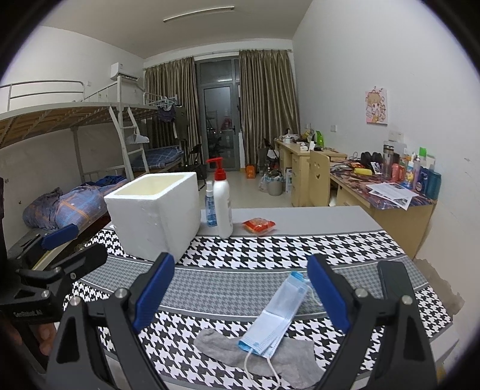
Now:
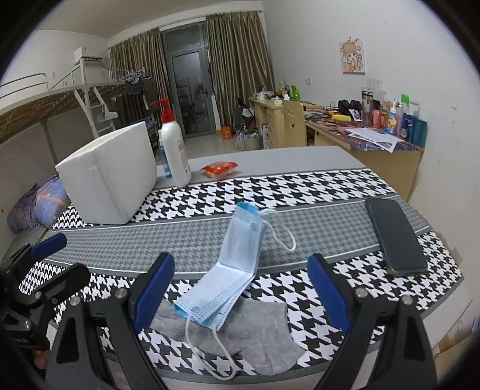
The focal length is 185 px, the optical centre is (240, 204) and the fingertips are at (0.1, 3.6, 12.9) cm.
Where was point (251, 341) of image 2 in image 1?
[288, 365]
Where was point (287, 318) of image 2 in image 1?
[314, 351]
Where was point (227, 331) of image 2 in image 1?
[274, 359]
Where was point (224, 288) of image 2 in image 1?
[272, 330]
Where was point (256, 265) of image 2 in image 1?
[294, 314]
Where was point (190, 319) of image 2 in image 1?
[251, 351]
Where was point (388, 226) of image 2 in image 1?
[393, 285]
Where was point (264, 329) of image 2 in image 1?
[299, 358]
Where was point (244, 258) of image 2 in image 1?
[286, 309]
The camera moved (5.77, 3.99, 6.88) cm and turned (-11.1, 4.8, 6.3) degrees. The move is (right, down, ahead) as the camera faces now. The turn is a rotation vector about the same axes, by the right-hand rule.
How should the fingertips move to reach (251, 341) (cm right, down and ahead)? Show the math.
In image 1: (288, 365)
Lens distortion: too large to triangulate
Depth by eye ≈ 13.0 cm
Right of the camera ≈ 1.0 cm
Down from the camera ≈ 12.1 cm
From the fingertips = (right, down, depth) − fingertips = (1.0, 12.1, 13.0) − (0.1, 3.6, 12.9) = (0.9, 8.5, 0.1) cm
Between the fingers? no
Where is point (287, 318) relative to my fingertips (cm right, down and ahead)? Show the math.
In image 1: (314, 351)
Lens distortion: too large to triangulate
Depth by eye ≈ 15.5 cm
Right of the camera ≈ 4.8 cm
Down from the camera ≈ 11.5 cm
From the fingertips = (right, down, depth) − fingertips = (4.8, 11.5, 15.5) − (0.1, 3.6, 12.9) = (4.7, 7.9, 2.6) cm
Between the fingers? no
